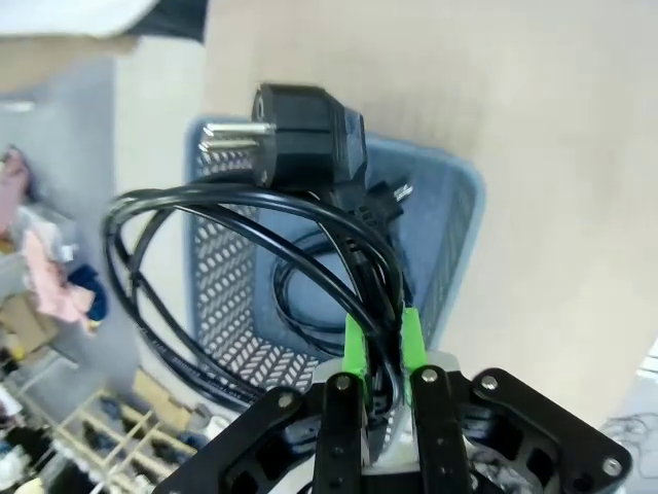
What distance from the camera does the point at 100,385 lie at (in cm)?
264.6

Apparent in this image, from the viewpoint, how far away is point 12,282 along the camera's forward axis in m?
2.145

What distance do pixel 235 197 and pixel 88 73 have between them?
6.799ft

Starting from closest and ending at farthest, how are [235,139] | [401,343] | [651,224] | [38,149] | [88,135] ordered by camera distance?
1. [235,139]
2. [401,343]
3. [651,224]
4. [88,135]
5. [38,149]

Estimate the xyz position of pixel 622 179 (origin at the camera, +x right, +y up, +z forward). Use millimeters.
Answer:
(287, 72, 282)

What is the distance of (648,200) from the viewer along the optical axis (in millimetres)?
278

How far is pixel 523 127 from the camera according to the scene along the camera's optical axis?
0.985 feet

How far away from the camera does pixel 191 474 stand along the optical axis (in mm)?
76

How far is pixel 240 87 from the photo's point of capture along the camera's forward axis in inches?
14.47

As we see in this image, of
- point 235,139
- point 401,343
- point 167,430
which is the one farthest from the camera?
point 167,430

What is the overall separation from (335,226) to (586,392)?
45.6cm

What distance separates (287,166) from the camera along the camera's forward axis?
4.30 inches

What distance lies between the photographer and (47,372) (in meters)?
2.913

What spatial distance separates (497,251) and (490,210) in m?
0.044

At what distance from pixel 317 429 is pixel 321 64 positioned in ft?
1.091

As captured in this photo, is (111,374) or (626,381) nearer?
(626,381)

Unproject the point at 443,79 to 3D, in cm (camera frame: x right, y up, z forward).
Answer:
(10.4, 15.8, 30.7)

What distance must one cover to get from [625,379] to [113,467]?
2787 millimetres

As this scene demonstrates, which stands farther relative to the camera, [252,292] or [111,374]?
[111,374]

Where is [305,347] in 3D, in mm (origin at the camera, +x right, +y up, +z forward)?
(-31, -120, 464)

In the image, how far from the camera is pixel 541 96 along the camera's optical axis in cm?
28.3

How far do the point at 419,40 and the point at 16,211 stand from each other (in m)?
2.742

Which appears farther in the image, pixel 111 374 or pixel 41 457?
pixel 41 457
